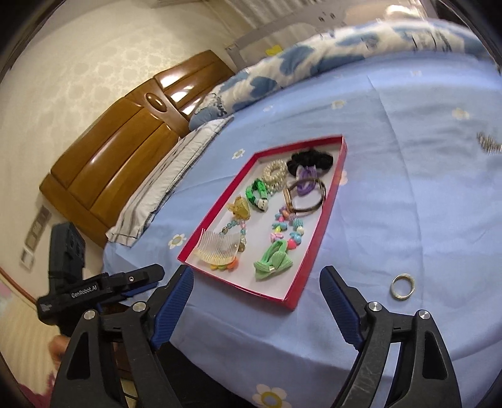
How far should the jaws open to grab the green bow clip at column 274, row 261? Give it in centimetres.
3.9cm

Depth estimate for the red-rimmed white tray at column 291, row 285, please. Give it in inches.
6.5in

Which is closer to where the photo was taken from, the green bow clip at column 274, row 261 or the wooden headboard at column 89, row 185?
the green bow clip

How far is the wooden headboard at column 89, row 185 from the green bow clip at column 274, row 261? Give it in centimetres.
105.3cm

